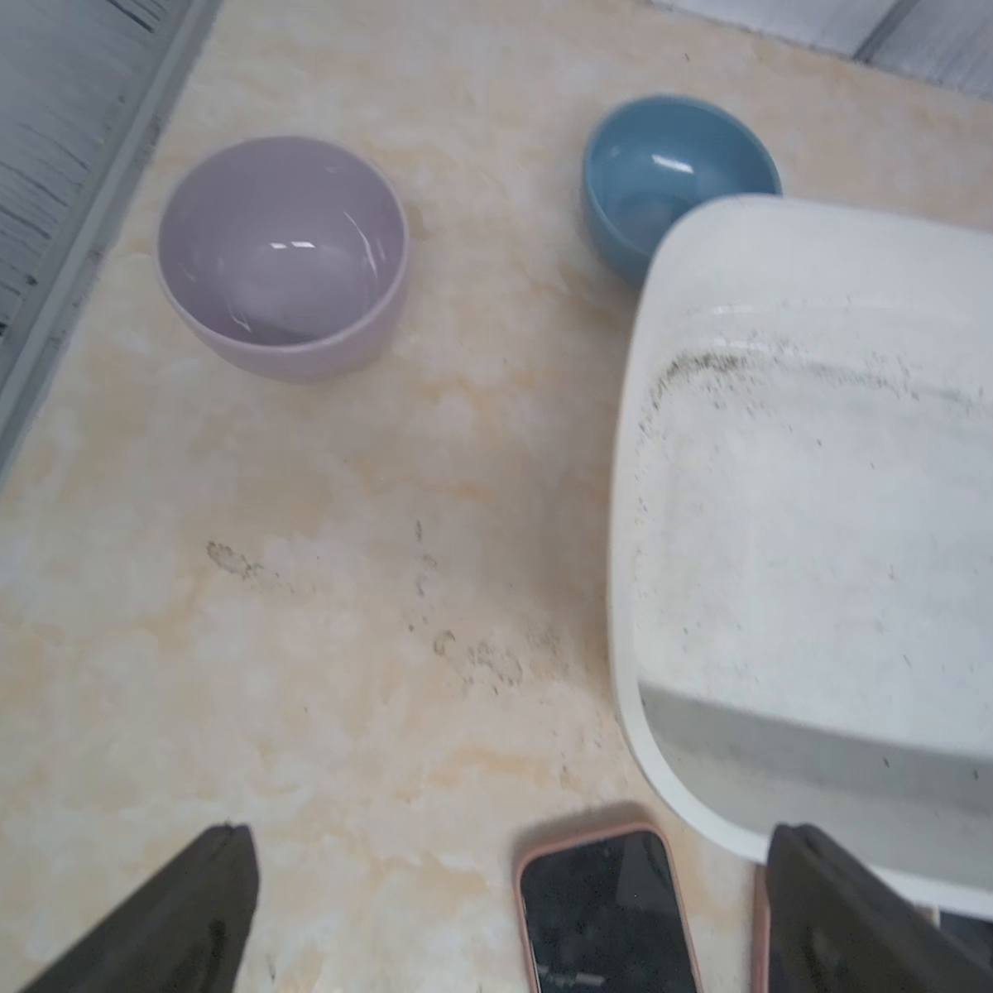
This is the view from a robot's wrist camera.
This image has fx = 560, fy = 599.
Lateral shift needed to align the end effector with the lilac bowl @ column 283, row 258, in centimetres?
left 11.6 centimeters
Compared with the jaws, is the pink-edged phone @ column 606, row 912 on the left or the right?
right
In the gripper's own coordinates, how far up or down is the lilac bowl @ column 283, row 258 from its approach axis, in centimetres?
up 6.8 centimeters
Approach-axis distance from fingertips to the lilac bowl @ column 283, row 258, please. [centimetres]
27.7 centimeters
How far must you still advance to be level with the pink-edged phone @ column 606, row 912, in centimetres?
8.5 centimeters
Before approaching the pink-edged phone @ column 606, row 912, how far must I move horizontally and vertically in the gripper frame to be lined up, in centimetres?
right 5.2 centimeters / down 17.2 centimeters
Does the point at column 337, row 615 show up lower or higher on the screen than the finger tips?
higher
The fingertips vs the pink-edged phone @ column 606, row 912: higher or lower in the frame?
higher
